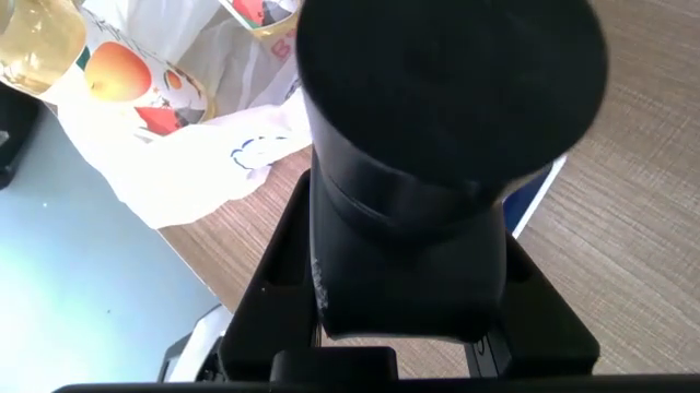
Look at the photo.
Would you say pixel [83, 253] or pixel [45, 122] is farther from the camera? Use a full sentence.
As for pixel [83, 253] and pixel [45, 122], the farther away is pixel [45, 122].
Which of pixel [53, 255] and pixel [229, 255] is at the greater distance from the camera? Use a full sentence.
For pixel [53, 255] versus pixel [229, 255], the deeper object is pixel [53, 255].
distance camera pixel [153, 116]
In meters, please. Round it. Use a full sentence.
The camera's distance to pixel [153, 116] comes out to 0.29 meters.
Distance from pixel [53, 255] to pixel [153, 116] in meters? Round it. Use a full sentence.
Taking depth into account, pixel [153, 116] and pixel [53, 255] are 1.37 meters apart.
